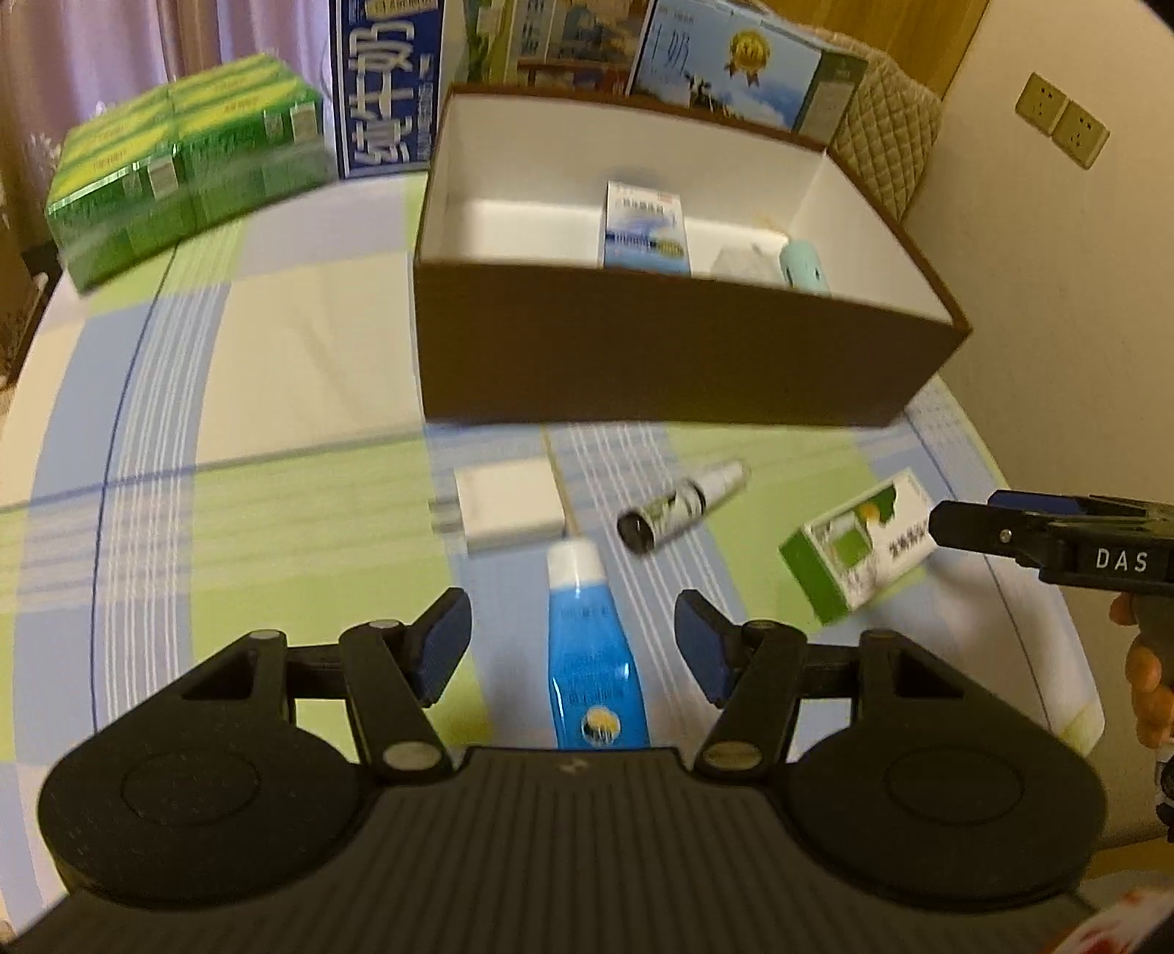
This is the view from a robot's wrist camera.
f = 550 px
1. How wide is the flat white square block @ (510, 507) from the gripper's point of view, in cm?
It measures about 5 centimeters.
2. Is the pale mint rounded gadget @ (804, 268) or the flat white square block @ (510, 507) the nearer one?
Looks like the flat white square block.
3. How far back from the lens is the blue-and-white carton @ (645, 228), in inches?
15 inches or so.
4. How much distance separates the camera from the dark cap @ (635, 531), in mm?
285 millimeters, roughly.
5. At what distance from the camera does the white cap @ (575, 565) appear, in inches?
About 10 inches from the camera.
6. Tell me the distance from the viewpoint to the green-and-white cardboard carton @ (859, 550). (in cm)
I'd estimate 28 centimeters.
